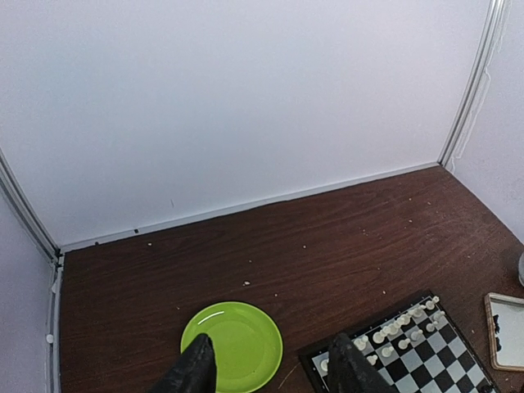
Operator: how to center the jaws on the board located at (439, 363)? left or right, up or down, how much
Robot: right by 272 mm / down by 287 mm
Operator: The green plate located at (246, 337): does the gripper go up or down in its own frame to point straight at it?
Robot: down
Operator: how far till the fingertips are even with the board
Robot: about 141 mm
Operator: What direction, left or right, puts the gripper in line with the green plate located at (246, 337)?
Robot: left
